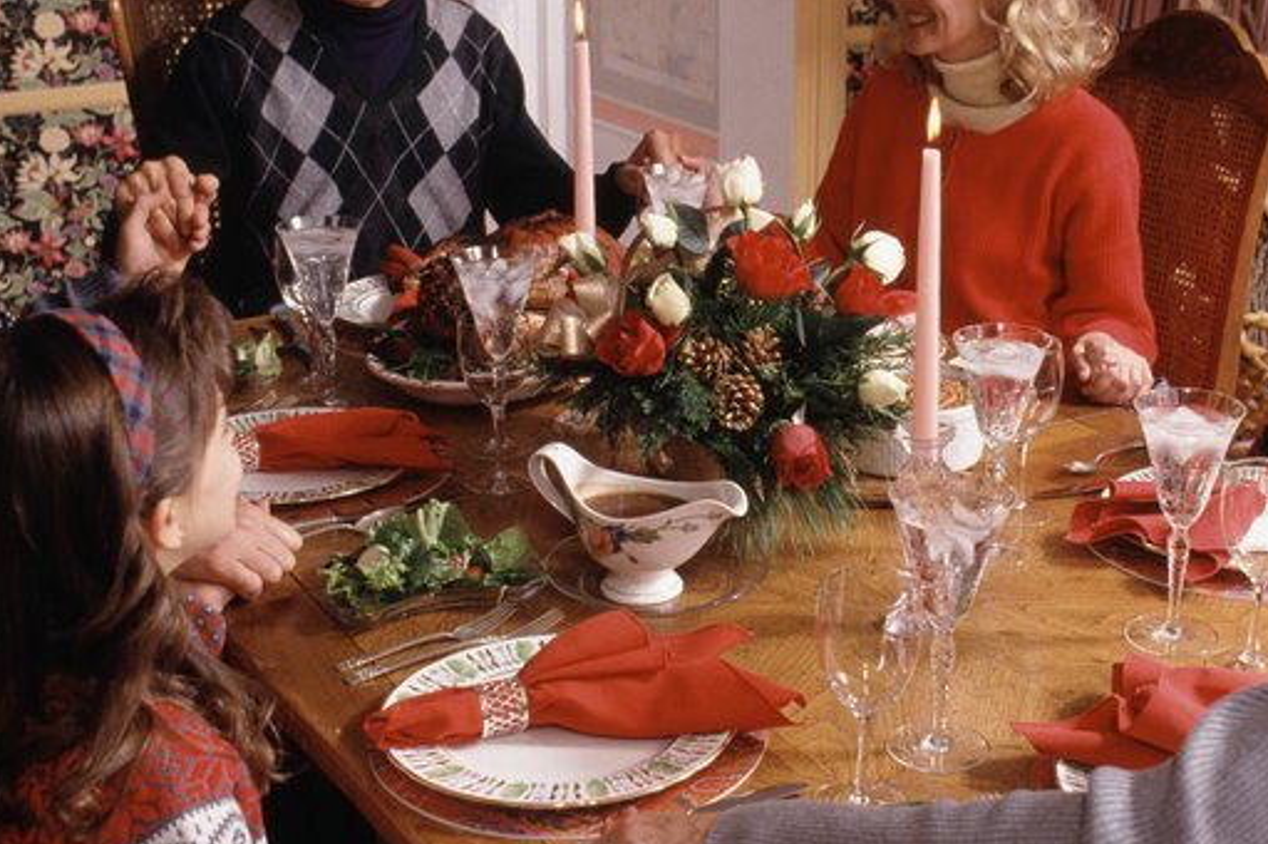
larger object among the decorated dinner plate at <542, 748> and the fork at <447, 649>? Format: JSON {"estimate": "decorated dinner plate"}
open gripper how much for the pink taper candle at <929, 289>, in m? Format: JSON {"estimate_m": 0.02}
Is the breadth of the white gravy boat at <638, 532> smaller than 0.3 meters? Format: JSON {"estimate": true}
